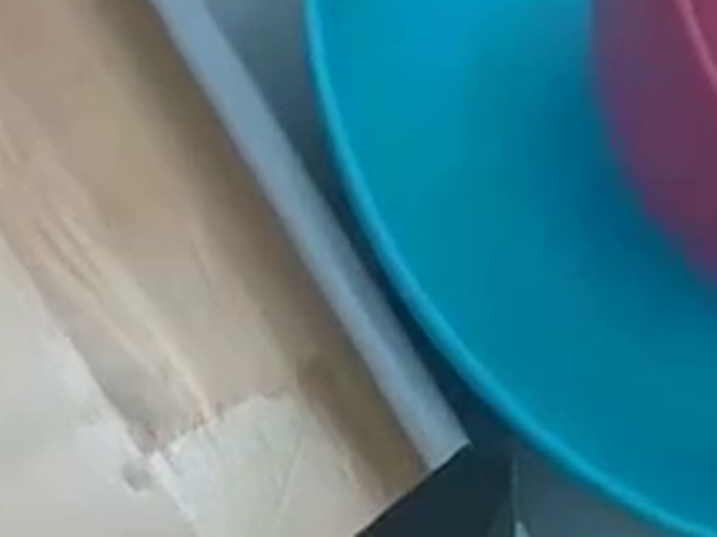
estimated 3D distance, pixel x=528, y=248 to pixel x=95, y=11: 4.4 inches
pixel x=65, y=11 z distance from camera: 9.9 inches
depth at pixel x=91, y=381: 8.9 inches
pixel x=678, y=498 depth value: 9.3 inches
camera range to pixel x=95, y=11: 10.0 inches
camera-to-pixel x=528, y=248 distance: 10.4 inches
